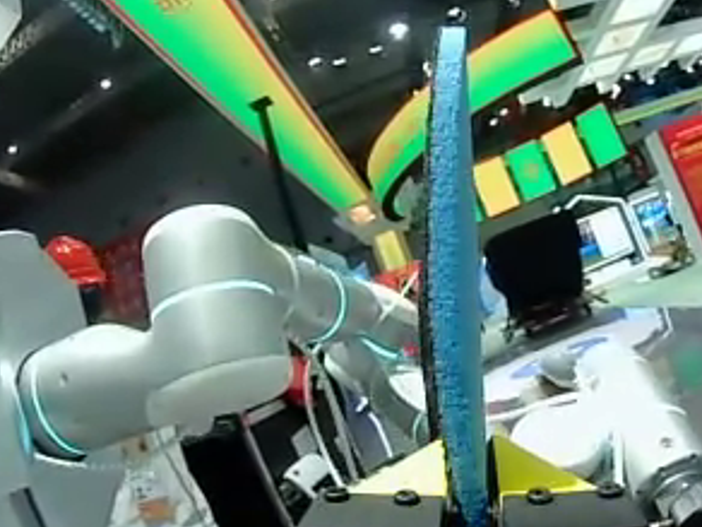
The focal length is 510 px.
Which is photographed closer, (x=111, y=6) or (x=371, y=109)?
(x=111, y=6)

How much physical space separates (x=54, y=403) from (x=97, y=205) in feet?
25.447

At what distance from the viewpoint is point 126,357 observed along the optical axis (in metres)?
0.445

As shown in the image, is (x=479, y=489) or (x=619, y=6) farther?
(x=619, y=6)

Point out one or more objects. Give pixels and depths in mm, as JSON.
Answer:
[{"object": "insole", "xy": [457, 304], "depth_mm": 95}]

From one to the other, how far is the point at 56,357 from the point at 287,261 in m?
0.273

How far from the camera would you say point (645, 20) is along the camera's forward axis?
6.798 meters

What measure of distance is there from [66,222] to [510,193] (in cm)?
711.6

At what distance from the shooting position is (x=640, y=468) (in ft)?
1.350

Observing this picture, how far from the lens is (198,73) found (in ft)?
21.151

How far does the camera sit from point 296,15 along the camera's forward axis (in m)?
6.471

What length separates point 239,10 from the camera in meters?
5.786

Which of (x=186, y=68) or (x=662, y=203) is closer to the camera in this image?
(x=186, y=68)

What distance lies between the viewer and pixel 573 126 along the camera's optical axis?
24.697 feet

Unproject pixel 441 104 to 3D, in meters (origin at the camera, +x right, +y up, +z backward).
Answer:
(0.018, 0.033, -0.102)

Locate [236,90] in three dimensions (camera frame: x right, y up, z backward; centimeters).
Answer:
(-170.7, 240.9, -687.4)

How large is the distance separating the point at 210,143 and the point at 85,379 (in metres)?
7.703

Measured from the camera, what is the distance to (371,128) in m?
8.578
